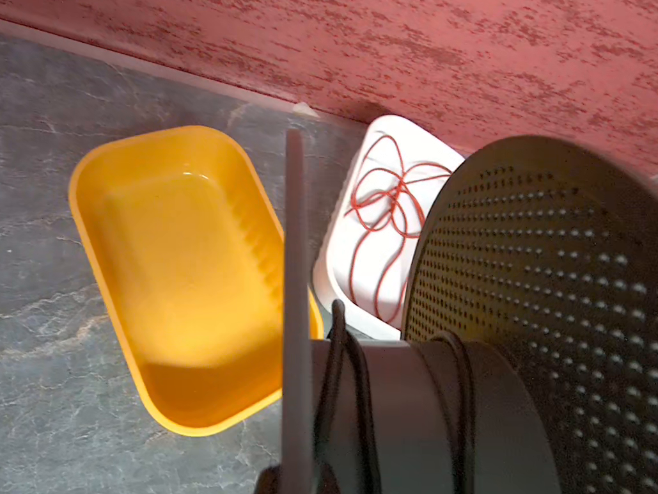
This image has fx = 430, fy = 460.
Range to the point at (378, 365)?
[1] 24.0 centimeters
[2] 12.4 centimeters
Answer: 2
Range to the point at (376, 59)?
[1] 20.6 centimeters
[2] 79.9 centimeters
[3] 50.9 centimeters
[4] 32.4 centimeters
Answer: 3
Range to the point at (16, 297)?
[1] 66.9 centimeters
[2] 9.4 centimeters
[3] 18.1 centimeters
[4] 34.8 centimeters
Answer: 4
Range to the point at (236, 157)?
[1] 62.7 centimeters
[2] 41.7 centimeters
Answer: 2
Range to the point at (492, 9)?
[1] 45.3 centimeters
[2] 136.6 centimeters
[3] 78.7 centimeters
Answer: 1
